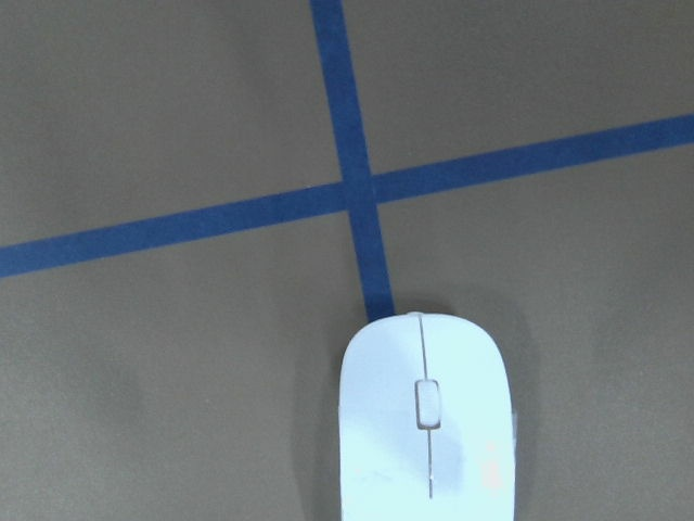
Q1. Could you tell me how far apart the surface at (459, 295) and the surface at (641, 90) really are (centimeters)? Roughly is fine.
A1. 9 cm

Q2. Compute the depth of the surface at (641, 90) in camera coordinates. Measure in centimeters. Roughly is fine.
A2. 17 cm

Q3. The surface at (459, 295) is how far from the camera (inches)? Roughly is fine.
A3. 7 in

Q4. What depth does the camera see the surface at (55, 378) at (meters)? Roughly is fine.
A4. 0.18 m

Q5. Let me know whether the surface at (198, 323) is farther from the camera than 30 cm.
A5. no

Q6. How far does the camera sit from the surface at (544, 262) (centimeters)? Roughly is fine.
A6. 18 cm

